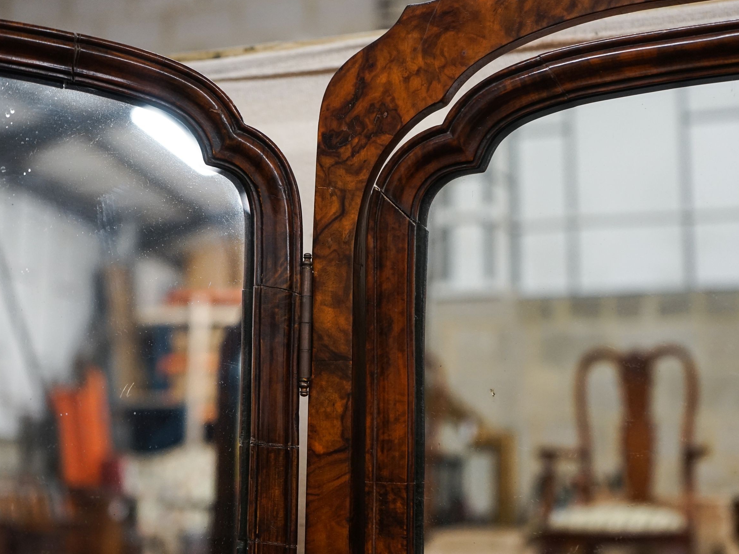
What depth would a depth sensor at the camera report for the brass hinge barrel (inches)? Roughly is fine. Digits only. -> 24
